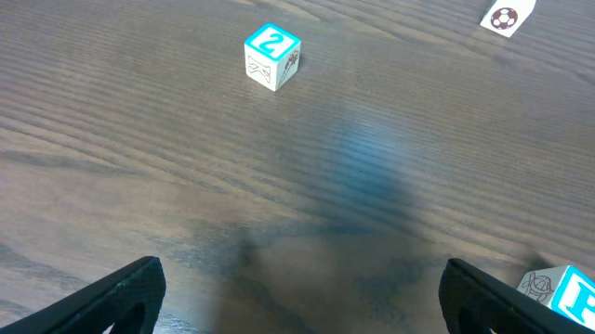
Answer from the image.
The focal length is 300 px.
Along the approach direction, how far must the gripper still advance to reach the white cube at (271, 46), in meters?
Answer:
0.151 m.
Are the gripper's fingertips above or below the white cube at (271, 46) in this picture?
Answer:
Below.
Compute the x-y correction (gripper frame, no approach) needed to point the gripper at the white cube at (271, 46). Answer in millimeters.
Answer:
Left 19 mm, then up 56 mm.
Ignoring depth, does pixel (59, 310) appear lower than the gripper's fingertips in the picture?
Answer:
Yes.
